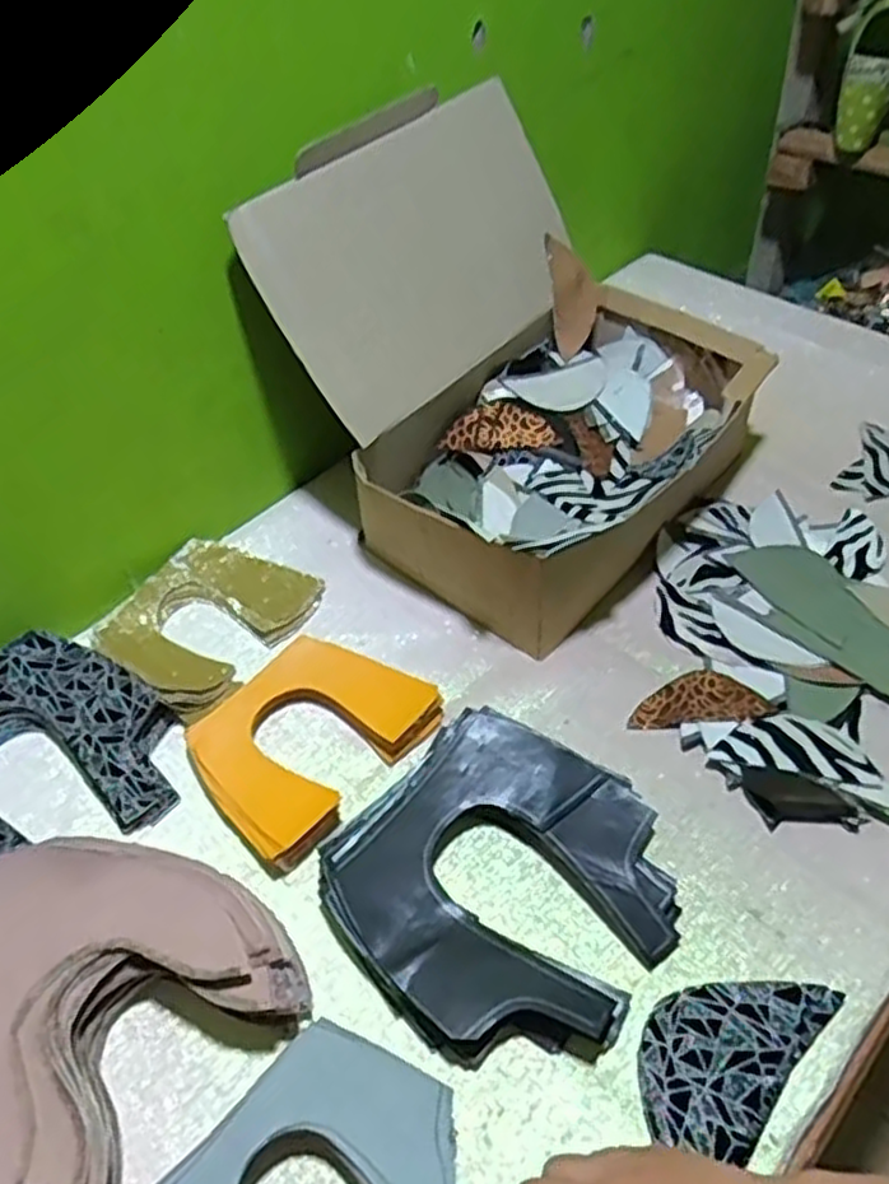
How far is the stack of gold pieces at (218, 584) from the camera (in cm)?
70.3
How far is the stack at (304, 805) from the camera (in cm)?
61.8
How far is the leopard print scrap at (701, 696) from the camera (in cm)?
62.9
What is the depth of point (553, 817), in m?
0.52
